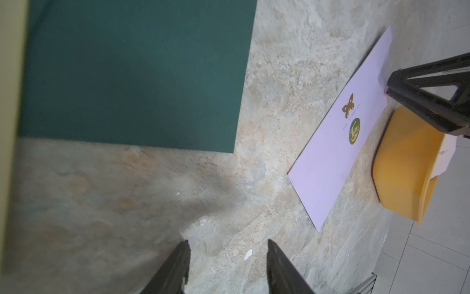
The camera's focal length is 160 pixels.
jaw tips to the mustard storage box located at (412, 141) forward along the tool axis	16 cm.
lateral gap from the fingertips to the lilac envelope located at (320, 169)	Right: 10 cm.
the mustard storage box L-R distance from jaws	Right: 27 cm.
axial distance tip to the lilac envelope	8 cm.
